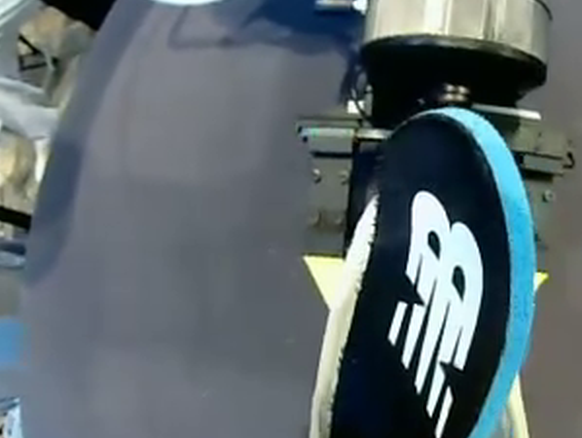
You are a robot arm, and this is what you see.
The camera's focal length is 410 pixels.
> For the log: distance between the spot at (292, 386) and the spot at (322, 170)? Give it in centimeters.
13.1 cm.
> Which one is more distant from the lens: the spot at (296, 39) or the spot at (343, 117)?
The spot at (296, 39).
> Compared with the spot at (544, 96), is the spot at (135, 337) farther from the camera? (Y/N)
Y.
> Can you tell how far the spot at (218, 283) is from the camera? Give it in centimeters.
27.2 cm.
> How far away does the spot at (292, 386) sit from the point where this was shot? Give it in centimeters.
23.9 cm.
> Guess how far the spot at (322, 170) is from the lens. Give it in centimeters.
20.1 cm.
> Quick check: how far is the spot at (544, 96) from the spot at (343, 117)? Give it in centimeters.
15.3 cm.
